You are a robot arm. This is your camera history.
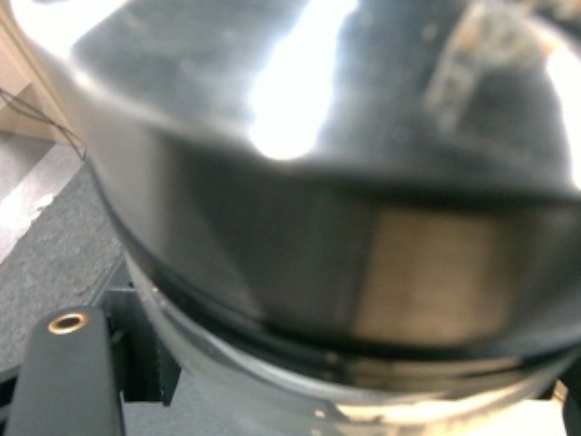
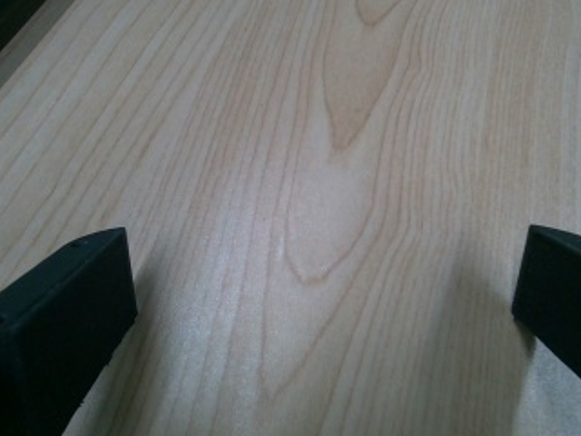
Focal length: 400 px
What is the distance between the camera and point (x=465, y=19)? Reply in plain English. Estimated at 0.15 m.
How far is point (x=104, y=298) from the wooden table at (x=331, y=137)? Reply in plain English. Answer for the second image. The distance is about 0.08 m.
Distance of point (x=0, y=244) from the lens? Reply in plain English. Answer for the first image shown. Close to 1.37 m.
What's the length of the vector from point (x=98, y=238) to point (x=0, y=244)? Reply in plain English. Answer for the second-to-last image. About 0.39 m apart.
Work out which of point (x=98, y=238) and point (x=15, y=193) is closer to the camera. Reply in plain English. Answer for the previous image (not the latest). Closer: point (x=98, y=238)
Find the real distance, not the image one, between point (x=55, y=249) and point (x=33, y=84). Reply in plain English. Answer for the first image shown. The distance is about 0.59 m.
